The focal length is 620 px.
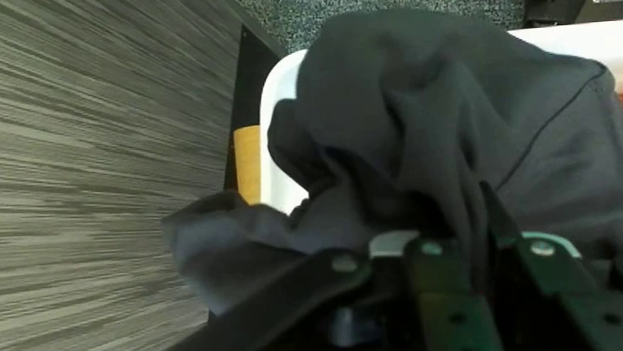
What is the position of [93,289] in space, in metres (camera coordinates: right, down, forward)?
(-0.210, 0.110, 0.616)

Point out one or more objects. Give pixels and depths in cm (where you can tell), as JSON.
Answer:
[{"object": "wood-grain wall", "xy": [10, 128], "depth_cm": 48.3}, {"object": "clothing", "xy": [438, 110]}]

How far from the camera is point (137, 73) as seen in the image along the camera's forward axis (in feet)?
2.145

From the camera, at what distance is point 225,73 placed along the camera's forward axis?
0.883 meters

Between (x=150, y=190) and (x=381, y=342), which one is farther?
(x=150, y=190)

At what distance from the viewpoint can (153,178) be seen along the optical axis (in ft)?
2.323

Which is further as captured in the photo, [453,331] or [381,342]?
[381,342]

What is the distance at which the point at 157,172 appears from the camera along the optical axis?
28.17 inches

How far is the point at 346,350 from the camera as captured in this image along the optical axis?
0.123 m

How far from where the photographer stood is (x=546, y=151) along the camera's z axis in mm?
169

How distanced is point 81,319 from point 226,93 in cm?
40.1

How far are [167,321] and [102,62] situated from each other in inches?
13.49

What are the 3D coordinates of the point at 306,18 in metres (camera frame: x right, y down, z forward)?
(-0.010, -0.305, 1.186)

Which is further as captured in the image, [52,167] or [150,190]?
[150,190]

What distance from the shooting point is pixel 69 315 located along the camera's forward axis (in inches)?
22.87

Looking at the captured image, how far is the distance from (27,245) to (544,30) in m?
0.434

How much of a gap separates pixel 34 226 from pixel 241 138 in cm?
18.9

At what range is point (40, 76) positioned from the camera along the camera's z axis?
51.0 cm
